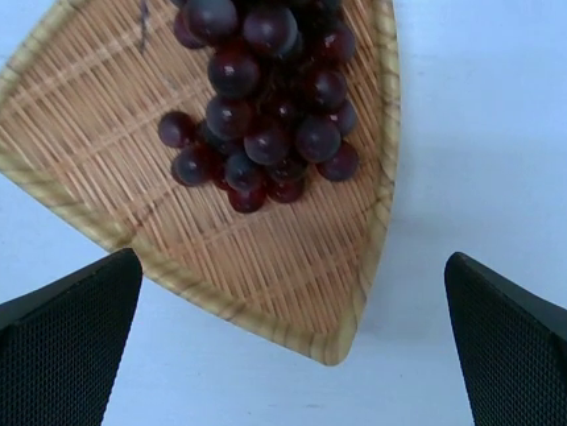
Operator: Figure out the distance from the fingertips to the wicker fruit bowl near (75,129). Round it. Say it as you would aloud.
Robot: eighteen centimetres
